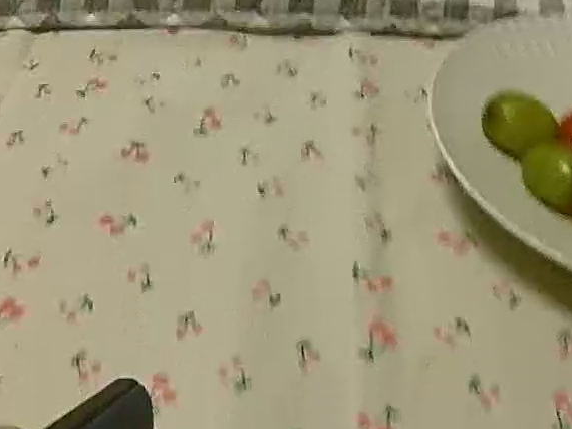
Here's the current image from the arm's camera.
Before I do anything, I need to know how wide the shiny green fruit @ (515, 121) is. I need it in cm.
The shiny green fruit @ (515, 121): about 3.0 cm.
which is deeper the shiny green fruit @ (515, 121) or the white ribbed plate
Farther: the white ribbed plate
